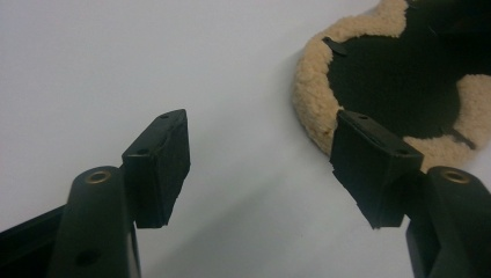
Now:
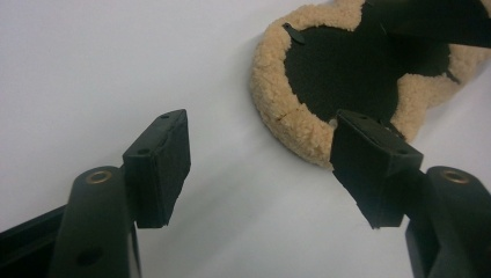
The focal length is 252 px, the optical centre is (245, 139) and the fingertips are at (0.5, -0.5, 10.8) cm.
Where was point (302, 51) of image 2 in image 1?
[345, 62]
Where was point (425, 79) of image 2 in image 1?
[490, 79]
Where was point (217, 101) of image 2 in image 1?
[260, 119]
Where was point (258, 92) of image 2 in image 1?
[302, 106]
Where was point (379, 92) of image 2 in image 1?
[435, 97]
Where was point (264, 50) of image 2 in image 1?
[305, 65]
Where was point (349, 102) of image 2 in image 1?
[402, 110]
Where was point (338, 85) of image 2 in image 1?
[388, 93]
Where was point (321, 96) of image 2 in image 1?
[370, 106]
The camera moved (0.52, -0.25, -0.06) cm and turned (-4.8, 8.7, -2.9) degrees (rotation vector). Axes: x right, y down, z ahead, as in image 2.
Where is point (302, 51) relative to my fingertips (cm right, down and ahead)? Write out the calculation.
Match in image 1: (345, 62)
Lens distortion: small
With the camera's turn undone = (345, 62) rotated by (4.8, -8.7, 2.9) degrees = (309, 47)
Disparity in x = 309 − 302 = 7 px, too small to triangulate
Depth ≈ 18.2 cm
Right of the camera = (x − centre x) × depth ÷ focal length = (302 − 245) × 18.2 ÷ 252 = 4.1 cm
Down from the camera = (y − centre y) × depth ÷ focal length = (51 − 139) × 18.2 ÷ 252 = -6.4 cm
From the fingertips = (right, down, depth) − fingertips = (4.1, -6.4, 18.2) − (0.5, -0.5, 10.8) = (3.6, -5.9, 7.4) cm
Between the fingers? no
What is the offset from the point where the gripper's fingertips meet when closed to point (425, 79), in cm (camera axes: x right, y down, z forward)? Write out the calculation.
Match in image 1: (490, 79)
Lens distortion: small
With the camera's turn undone = (490, 79) rotated by (4.8, -8.7, 2.9) degrees = (431, 75)
Disparity in x = 431 − 425 = 6 px, too small to triangulate
Depth ≈ 19.3 cm
Right of the camera = (x − centre x) × depth ÷ focal length = (425 − 245) × 19.3 ÷ 252 = 13.8 cm
Down from the camera = (y − centre y) × depth ÷ focal length = (79 − 139) × 19.3 ÷ 252 = -4.6 cm
From the fingertips = (right, down, depth) − fingertips = (13.8, -4.6, 19.3) − (0.5, -0.5, 10.8) = (13.3, -4.1, 8.5) cm
Between the fingers? no
